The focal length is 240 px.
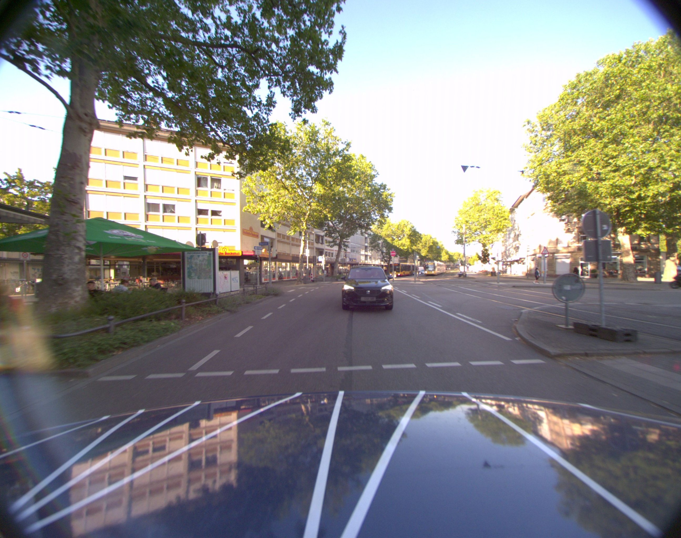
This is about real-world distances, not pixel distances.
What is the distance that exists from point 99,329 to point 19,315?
2.23 meters

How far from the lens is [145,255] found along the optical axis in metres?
9.86

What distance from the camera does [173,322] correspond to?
648cm

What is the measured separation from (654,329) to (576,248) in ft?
126

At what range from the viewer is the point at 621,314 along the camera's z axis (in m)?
8.27

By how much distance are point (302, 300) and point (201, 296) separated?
546 cm

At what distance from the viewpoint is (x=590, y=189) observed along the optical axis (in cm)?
2168

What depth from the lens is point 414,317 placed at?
8.07 m

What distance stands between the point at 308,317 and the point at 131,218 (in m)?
23.8

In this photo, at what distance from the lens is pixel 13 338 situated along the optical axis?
13.0 ft

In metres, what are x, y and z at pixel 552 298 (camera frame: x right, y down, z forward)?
(4.79, 0.61, 5.42)

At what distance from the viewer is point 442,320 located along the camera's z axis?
7.52 metres

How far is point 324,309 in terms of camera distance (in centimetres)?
982

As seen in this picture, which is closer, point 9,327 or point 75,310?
point 9,327

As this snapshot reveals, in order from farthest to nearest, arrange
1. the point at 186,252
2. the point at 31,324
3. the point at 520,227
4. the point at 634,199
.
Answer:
1. the point at 520,227
2. the point at 634,199
3. the point at 186,252
4. the point at 31,324

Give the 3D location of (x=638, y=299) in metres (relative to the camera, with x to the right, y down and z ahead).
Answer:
(15.16, 1.41, 12.24)

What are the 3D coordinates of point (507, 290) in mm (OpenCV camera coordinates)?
(12101, 1364, 17449)

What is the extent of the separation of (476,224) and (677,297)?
132 ft

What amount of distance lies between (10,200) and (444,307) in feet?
113

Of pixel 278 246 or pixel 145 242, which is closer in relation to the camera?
pixel 145 242

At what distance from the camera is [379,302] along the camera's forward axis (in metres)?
8.48

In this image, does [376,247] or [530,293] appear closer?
[530,293]

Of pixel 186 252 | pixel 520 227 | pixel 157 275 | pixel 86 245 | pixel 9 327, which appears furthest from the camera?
pixel 520 227
